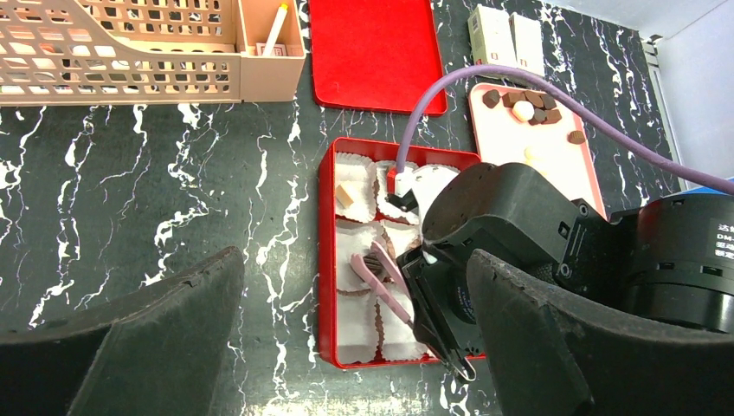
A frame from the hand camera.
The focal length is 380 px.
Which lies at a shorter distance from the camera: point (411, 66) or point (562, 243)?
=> point (562, 243)
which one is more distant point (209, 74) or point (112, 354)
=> point (209, 74)
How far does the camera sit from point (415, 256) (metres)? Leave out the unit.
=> 0.308
